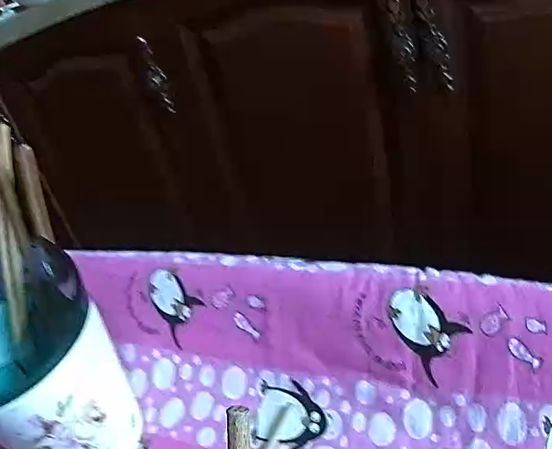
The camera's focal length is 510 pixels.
Estimate depth: pixel <519, 31>. Answer in m. 0.595 meters
If I'm looking through this camera, how far away is pixel <79, 134> (m)? 0.941 meters
Determine whether pixel <39, 86> is positioned farther from the camera than pixel <26, 412>. yes
Compute the depth of pixel <50, 370> in camera coordinates. Answer in m. 0.250 meters
quick q: pixel <21, 251> under 0.17 meters from the cam? no
What is the direct line distance between pixel <39, 86> and pixel <21, 251> (m)? 0.702 meters
Please tell me the depth of pixel <326, 367> as seen from the camera. Answer in m. 0.328 meters
